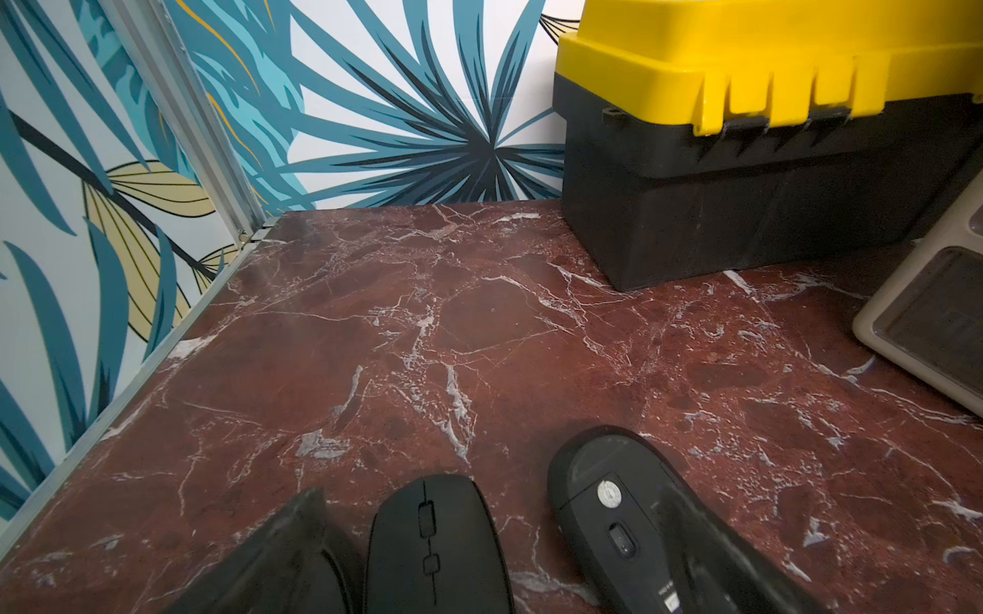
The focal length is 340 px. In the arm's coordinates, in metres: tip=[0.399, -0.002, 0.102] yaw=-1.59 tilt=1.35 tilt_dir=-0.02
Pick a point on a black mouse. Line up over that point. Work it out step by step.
Black mouse: pixel (435, 568)
Going straight down, the gripper lands at: (492, 575)
Error right in the image ≈ -0.023 m
Error up in the image ≈ 0.003 m
Image right, in the arm's axes = (cos(yaw), sin(yaw)) = (cos(-1.59), sin(-1.59)) = (-0.019, -1.000)
Image up, in the arm's axes = (-sin(yaw), cos(yaw)) = (1.000, -0.019)
Move = error right * image right + error up * image up = -0.023 * (-0.019, -1.000) + 0.003 * (1.000, -0.019) = (0.003, 0.023) m
New position = tip + move = (0.399, -0.002) + (0.003, 0.023) = (0.402, 0.021) m
Distance to move = sqrt(0.003^2 + 0.023^2) = 0.023 m
Lined up to begin with (within 0.02 m)? 0.023 >= 0.02, so no
